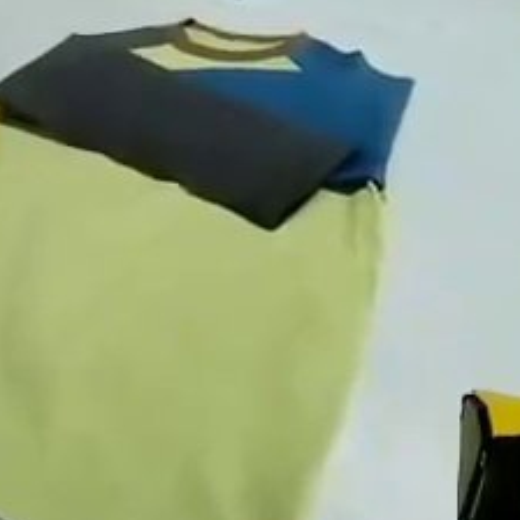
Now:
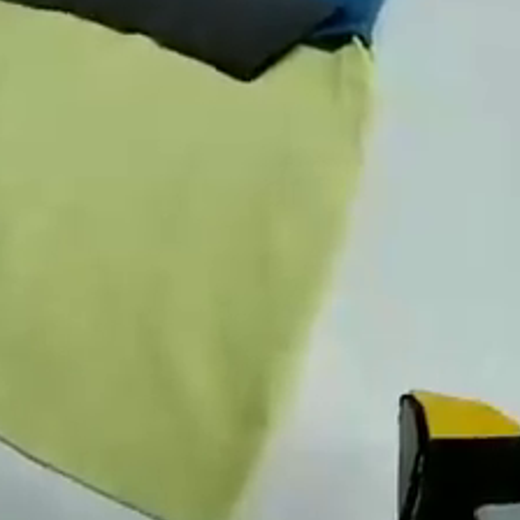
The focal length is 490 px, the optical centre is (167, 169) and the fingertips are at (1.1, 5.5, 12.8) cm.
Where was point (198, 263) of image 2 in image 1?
[227, 407]
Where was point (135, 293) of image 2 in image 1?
[170, 432]
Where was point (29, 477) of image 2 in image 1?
out of view
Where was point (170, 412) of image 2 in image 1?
out of view
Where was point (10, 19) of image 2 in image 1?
[45, 157]
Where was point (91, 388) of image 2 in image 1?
[131, 510]
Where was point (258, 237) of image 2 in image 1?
[280, 387]
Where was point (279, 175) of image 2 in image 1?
[299, 331]
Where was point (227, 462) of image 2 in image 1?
out of view
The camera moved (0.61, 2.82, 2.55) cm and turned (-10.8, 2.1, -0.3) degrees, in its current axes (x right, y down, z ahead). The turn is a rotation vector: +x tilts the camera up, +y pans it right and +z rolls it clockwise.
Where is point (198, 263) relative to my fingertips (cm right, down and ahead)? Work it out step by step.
In image 1: (227, 407)
Lens distortion: too large to triangulate
Estimated depth ≈ 18.1 cm
Right of the camera = (x − centre x) × depth / focal length = (198 − 167) × 18.1 / 490 = 1.1 cm
Down from the camera = (y − centre y) × depth / focal length = (263 − 169) × 18.1 / 490 = 3.5 cm
Offset = (right, down, depth) − fingertips = (1.1, 3.5, 18.1) − (1.1, 5.5, 12.8) = (0.0, -2.0, 5.3) cm
Between the fingers? no
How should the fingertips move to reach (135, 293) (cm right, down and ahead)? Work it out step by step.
In image 1: (170, 432)
Lens distortion: too large to triangulate
Estimated depth ≈ 17.6 cm
Right of the camera ≈ -1.2 cm
Down from the camera ≈ 4.6 cm
Offset = (right, down, depth) − fingertips = (-1.2, 4.6, 17.6) − (1.1, 5.5, 12.8) = (-2.3, -0.9, 4.8) cm
Between the fingers? no
